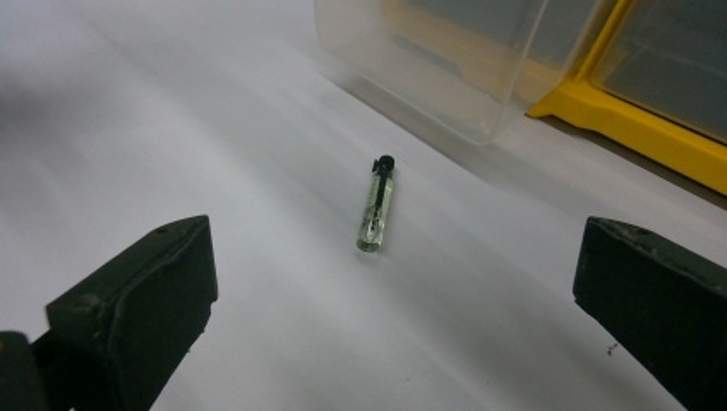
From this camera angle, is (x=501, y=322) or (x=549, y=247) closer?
(x=501, y=322)

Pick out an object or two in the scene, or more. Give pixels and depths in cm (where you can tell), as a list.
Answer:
- organizer (636,129): 18.4 cm
- vial (374,206): 16.4 cm
- clear drawer (446,59)

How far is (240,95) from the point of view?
0.731ft

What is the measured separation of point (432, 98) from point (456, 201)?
1.93 inches

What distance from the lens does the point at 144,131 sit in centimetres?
20.0

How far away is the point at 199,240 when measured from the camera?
0.259 feet

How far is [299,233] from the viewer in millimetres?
162

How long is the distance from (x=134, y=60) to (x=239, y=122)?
10.0 centimetres

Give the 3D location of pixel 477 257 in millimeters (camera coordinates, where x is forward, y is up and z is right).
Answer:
(158, -22, 49)

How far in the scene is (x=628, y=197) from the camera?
0.598 ft

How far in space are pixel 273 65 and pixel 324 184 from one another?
0.111 meters

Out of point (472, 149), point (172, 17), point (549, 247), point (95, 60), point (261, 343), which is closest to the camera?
point (261, 343)

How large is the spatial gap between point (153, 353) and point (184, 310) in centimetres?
1.1

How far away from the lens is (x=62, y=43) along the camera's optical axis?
0.250m

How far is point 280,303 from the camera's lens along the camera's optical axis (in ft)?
0.466

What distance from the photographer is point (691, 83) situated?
0.166 meters

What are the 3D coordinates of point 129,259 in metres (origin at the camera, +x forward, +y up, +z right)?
(0.066, -0.010, -0.042)
